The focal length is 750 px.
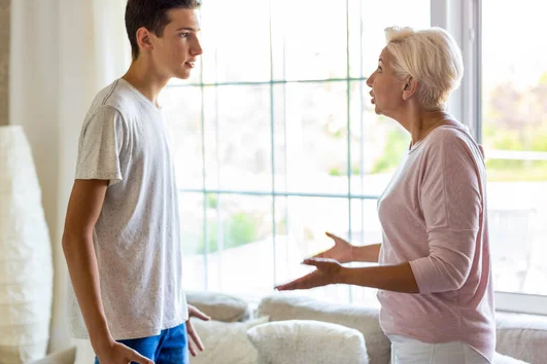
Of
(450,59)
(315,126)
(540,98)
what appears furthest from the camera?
(315,126)

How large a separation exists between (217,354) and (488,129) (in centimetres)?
142

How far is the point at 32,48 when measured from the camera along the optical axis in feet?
12.9

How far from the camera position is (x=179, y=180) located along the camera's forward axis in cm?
381

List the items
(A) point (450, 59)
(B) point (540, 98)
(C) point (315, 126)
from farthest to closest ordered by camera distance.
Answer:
(C) point (315, 126) > (B) point (540, 98) > (A) point (450, 59)

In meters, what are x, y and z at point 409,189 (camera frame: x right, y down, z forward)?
(0.32, 0.02, 1.73)

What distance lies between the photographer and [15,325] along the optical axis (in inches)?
143

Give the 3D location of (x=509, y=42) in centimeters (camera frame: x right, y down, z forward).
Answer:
(92, -55, 291)

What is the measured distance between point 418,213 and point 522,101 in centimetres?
141

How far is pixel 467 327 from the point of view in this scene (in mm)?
1705

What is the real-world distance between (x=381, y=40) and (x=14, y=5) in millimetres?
1978

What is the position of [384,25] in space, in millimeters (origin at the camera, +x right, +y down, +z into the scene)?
(465, -657, 3118)

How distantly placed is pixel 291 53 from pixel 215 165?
26.8 inches

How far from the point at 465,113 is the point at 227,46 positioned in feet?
4.04

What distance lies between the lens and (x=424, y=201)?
166 cm

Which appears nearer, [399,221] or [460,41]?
[399,221]

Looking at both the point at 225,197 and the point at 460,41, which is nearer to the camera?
the point at 460,41

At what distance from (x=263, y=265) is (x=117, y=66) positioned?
120cm

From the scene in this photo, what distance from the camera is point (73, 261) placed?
67.6 inches

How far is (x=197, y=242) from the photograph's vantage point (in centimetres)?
380

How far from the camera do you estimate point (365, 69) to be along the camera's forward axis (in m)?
3.19

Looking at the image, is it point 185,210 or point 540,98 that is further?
point 185,210

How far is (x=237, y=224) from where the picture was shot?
12.0 feet
